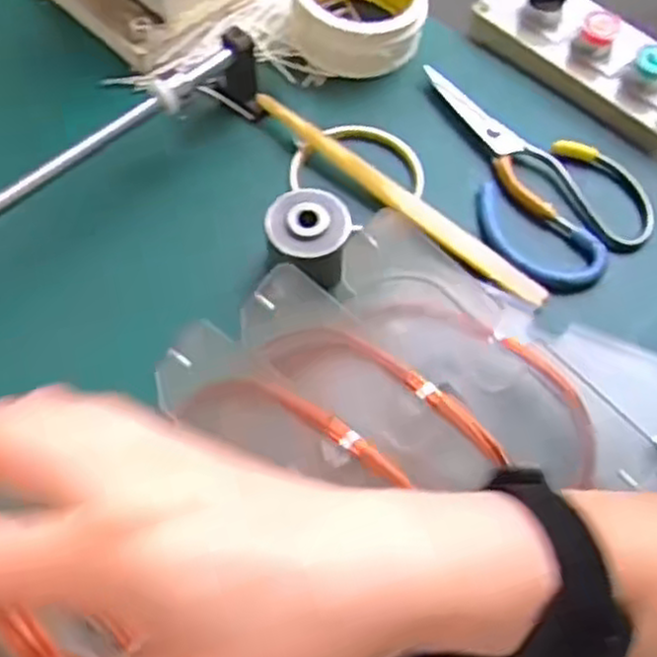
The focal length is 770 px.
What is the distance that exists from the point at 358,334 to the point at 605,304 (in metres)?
0.174

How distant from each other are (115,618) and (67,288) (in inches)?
13.01

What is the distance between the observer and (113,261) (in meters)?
0.493

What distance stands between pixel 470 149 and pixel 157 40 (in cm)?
23.1

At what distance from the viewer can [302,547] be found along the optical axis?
20.2 centimetres

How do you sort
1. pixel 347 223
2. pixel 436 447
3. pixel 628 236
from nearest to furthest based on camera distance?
1. pixel 436 447
2. pixel 347 223
3. pixel 628 236

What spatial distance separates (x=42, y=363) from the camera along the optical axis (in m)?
0.485

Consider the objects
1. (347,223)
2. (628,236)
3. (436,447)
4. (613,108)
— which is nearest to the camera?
(436,447)

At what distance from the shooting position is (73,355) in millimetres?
491

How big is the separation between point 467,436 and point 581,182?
23.0cm

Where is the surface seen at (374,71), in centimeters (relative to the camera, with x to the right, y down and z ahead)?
(3.2, -18.2, 54.5)

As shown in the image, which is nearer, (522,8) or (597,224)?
(597,224)

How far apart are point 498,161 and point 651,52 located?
0.132 m

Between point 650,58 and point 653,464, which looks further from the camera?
point 650,58

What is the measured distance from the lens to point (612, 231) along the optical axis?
19.47 inches

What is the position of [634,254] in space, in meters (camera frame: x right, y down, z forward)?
(0.196, -0.048, 0.492)

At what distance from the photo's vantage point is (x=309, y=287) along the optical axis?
398 mm

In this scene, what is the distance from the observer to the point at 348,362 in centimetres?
39.1

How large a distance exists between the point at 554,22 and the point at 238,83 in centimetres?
23.6

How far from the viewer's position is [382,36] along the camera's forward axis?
0.531 metres

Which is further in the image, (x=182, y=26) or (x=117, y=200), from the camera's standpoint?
(x=182, y=26)

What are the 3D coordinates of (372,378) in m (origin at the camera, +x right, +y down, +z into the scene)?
(0.022, 0.025, 0.387)

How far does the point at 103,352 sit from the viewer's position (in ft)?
1.628
